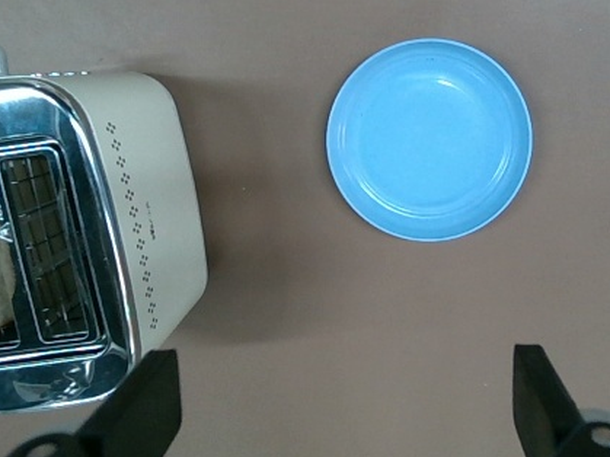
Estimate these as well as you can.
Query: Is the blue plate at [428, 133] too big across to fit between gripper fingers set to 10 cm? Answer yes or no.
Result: yes
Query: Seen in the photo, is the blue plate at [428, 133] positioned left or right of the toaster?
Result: right
